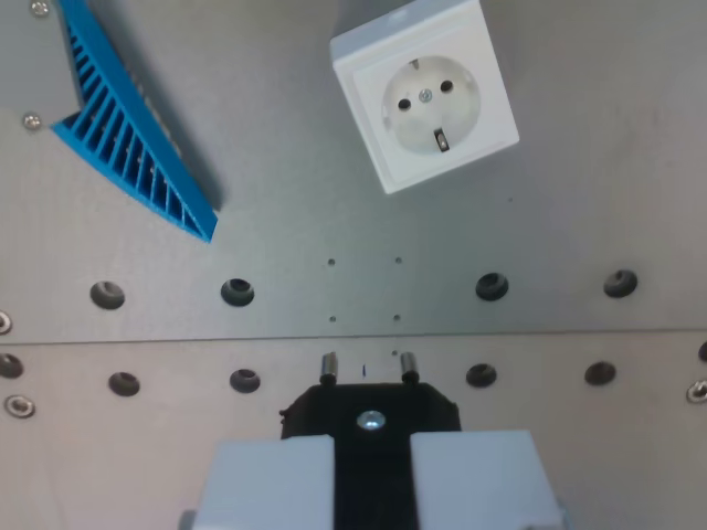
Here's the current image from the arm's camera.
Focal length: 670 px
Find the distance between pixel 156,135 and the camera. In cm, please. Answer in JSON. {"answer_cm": 30.5}
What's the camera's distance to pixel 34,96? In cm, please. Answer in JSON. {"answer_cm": 27.6}
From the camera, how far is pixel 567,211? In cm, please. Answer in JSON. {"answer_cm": 35.1}
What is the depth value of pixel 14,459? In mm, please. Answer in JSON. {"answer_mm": 421}
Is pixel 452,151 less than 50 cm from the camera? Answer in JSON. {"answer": true}
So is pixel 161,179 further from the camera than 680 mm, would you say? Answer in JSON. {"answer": false}
